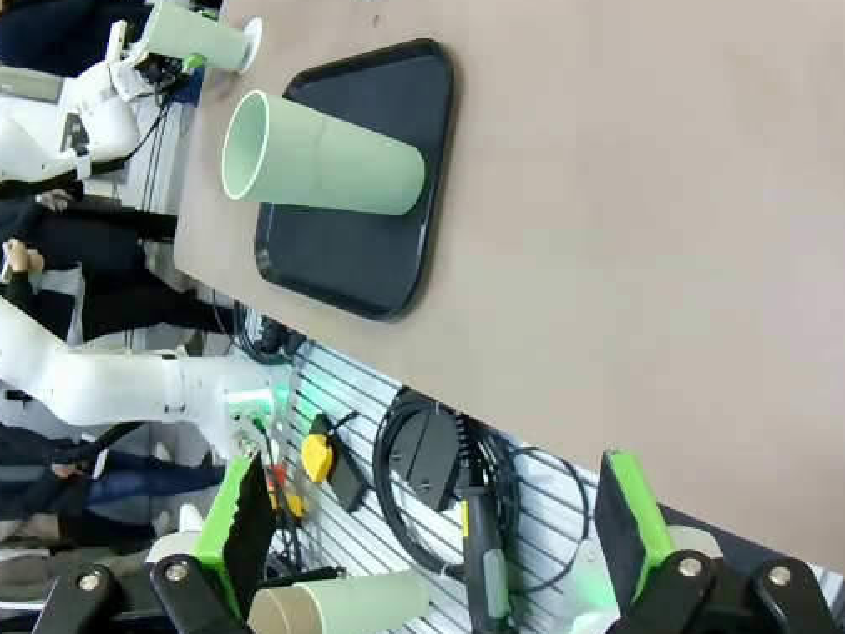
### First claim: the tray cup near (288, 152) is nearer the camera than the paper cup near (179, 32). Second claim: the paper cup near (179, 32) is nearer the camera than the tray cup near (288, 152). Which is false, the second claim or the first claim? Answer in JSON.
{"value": "the second claim"}

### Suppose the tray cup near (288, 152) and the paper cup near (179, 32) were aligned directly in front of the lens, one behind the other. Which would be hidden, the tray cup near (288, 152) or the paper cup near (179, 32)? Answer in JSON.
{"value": "the paper cup"}

